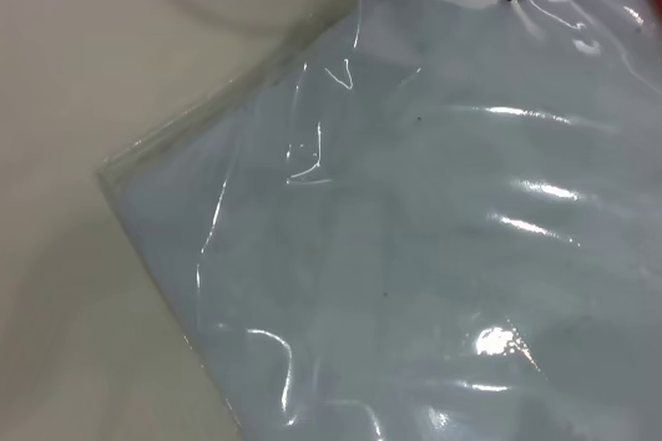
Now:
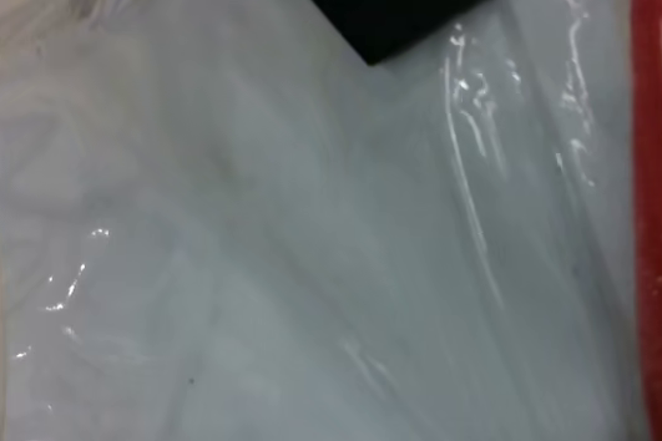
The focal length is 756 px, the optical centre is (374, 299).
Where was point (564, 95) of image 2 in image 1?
out of view
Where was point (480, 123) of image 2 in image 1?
out of view
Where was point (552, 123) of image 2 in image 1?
out of view
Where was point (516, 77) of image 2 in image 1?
out of view
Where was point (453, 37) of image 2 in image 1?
out of view
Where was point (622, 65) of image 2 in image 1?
out of view
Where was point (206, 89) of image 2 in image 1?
out of view
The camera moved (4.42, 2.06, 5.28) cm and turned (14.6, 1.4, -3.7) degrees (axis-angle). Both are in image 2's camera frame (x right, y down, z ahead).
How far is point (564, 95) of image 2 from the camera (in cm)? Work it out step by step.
In image 1: out of view, so can't triangulate
Depth ≈ 26.7 cm
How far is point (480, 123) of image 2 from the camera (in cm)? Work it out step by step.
In image 1: out of view, so can't triangulate
Depth ≈ 26.9 cm
